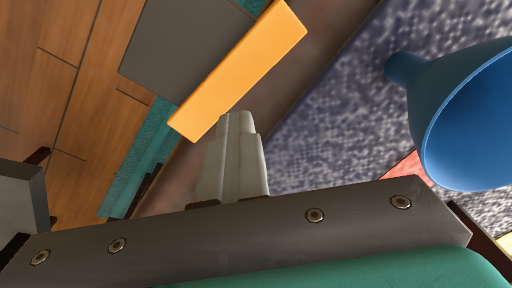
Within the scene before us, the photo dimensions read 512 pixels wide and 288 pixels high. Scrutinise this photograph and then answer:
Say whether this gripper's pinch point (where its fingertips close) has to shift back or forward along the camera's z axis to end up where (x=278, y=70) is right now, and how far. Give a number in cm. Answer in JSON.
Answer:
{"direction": "forward", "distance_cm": 8.8}

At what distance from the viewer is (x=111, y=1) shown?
32.42 inches

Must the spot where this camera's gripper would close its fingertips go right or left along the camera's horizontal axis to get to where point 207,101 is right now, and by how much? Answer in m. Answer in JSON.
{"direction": "left", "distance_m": 0.027}

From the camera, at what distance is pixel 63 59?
91.7cm

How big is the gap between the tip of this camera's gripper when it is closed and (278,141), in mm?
125

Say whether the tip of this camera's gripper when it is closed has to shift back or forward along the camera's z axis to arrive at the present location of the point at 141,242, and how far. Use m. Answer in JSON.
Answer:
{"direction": "back", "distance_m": 0.091}

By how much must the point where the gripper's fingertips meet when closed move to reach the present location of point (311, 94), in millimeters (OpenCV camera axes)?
(67, -38, 91)

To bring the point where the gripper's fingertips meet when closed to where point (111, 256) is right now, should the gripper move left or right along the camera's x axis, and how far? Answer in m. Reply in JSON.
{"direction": "left", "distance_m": 0.024}

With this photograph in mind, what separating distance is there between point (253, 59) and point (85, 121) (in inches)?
45.60

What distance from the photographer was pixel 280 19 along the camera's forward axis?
0.164 m

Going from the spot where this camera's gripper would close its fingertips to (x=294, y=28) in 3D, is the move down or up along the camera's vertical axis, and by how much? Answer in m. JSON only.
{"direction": "up", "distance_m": 0.069}

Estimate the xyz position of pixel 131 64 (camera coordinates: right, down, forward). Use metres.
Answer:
(-0.093, -0.060, 0.181)

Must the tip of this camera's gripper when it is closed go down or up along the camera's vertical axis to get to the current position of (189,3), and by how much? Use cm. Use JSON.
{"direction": "up", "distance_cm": 8.2}

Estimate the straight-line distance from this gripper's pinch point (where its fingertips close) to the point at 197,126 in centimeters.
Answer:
6.6

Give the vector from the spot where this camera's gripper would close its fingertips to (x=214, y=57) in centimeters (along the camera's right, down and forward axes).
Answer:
(-2.0, -5.4, 3.0)

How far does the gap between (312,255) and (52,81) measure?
1.254 metres

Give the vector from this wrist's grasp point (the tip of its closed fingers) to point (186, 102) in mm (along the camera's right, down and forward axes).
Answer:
(-44, -22, 42)

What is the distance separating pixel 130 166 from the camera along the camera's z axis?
3.893ft

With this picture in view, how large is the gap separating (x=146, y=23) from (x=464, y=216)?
1.384ft

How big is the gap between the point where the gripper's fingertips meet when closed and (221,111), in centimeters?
5.3
